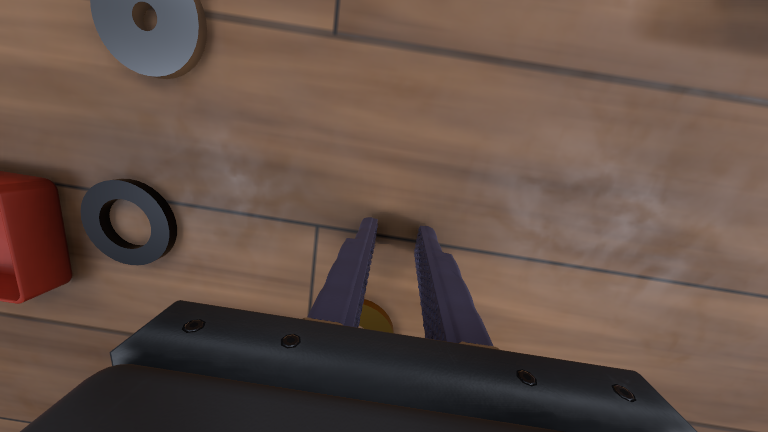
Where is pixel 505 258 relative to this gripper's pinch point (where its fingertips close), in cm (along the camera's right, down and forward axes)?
(8.4, 1.7, 0.5)

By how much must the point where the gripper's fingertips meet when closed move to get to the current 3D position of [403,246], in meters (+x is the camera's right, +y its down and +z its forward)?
(0.006, 0.008, 0.006)

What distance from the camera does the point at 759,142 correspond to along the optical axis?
0.183m

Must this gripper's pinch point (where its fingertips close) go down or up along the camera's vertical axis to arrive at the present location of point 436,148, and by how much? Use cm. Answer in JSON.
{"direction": "up", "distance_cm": 6.3}

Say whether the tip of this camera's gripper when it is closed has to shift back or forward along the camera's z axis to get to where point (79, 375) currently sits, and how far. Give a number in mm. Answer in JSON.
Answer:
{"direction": "forward", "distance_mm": 55}

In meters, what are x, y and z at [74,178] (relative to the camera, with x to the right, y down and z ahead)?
(-0.236, -0.029, 0.210)

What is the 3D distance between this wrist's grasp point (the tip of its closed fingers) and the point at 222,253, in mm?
141

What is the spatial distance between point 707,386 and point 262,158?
0.412 meters

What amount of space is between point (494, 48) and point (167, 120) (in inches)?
8.98

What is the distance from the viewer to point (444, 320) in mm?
102

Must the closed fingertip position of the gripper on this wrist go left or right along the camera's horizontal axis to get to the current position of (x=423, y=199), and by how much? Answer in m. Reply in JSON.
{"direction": "right", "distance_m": 0.020}

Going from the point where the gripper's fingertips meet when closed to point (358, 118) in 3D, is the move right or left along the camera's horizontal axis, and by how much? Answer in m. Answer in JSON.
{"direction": "left", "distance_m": 0.027}

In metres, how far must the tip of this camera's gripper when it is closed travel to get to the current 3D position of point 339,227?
0.044

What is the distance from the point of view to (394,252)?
0.215 meters

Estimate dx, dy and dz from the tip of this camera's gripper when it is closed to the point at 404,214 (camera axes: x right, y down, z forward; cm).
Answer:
(0.6, -1.7, -0.1)

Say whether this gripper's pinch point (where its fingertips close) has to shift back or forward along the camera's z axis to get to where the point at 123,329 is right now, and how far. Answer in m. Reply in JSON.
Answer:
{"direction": "forward", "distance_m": 0.038}

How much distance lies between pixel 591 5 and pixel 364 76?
14.4 cm

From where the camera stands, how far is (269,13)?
0.175 meters

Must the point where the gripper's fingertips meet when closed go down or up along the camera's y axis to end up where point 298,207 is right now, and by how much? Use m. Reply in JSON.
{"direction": "up", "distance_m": 0.022}

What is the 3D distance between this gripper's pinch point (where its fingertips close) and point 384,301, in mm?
59
